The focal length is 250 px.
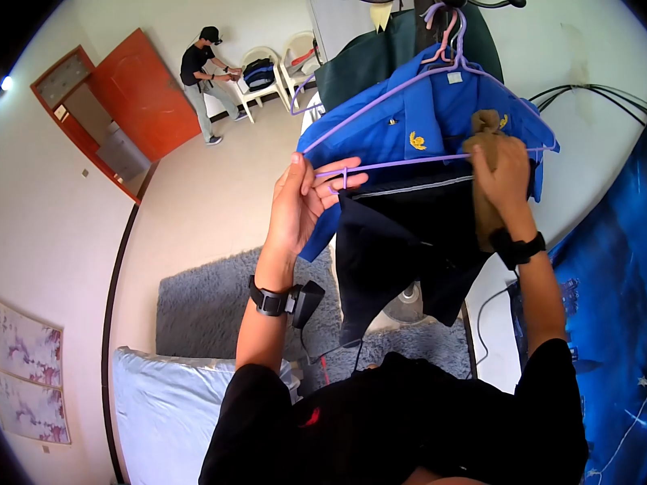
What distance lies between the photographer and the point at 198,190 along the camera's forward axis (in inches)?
94.91

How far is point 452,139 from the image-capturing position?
1.140 feet

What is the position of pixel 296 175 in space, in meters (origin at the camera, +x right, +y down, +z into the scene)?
(-0.031, -0.075, 0.270)

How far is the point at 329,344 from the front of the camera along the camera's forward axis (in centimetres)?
134.3

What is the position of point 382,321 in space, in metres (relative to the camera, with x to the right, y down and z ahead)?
(0.335, 0.450, 1.343)

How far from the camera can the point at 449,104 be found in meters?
0.289

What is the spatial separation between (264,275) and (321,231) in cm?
17.0

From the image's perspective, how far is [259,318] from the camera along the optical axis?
322 mm

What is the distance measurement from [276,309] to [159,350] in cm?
208.8

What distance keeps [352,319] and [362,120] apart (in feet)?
1.801

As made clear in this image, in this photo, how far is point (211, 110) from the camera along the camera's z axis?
256.1cm

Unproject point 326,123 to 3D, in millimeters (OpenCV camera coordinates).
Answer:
(2, -167, 322)

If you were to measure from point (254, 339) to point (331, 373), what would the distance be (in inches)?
44.13

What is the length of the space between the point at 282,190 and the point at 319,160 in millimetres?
90

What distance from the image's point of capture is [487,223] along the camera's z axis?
13.68 inches

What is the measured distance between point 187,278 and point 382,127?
201.8 cm

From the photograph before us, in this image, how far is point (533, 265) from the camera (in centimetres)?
26.1

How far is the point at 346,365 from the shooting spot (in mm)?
1266
